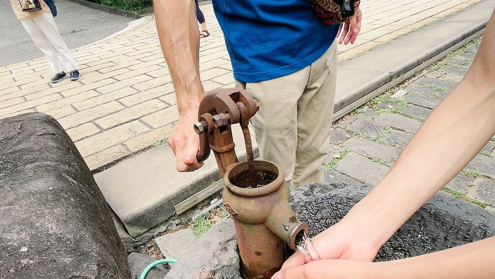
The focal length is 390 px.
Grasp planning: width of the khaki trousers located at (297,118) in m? approximately 0.34 meters
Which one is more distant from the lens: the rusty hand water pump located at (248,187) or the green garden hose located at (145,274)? the green garden hose
